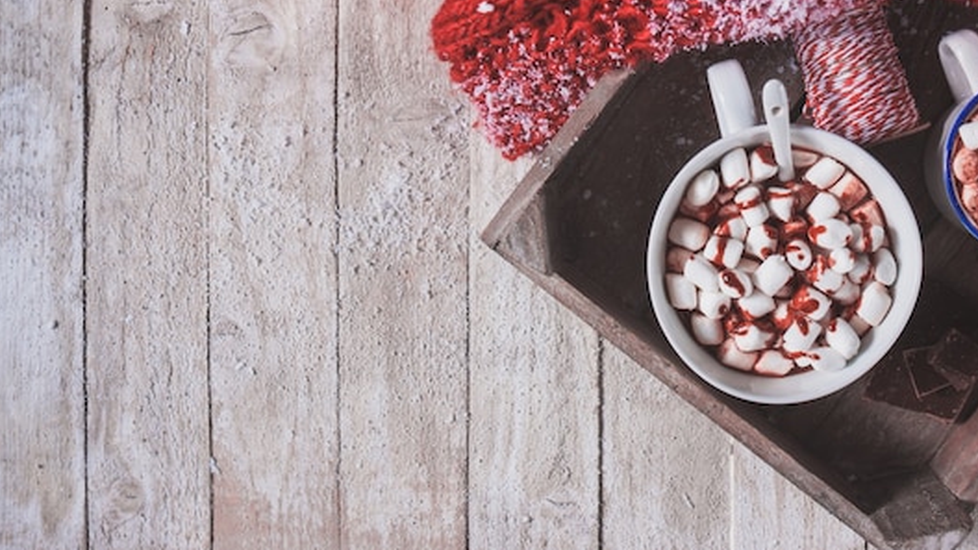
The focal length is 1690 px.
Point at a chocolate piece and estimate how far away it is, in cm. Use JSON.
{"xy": [941, 356], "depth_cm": 75.5}
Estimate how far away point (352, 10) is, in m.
0.895
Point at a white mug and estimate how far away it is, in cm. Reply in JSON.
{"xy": [821, 143], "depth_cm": 73.0}
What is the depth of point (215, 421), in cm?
92.1
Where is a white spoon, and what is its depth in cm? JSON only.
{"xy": [778, 126], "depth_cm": 72.1}
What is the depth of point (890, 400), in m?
0.770
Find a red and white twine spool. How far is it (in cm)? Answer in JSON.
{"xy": [856, 78], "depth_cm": 73.2}
